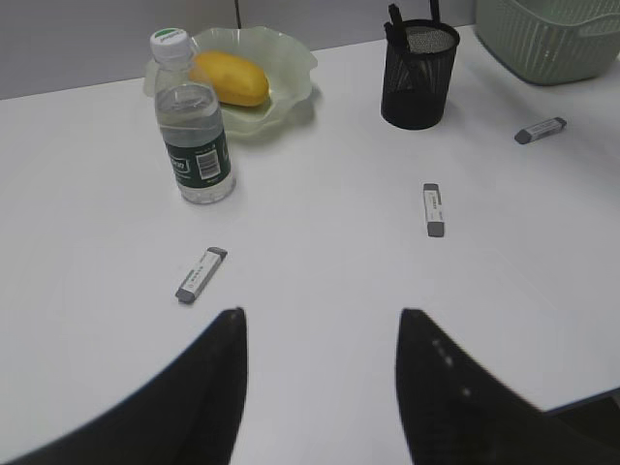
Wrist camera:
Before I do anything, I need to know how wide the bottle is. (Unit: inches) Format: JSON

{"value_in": 2.3}

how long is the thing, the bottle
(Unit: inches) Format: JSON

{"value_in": 6.8}

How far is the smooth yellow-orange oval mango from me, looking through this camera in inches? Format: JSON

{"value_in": 23.1}

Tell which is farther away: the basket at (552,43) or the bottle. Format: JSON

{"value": "basket"}

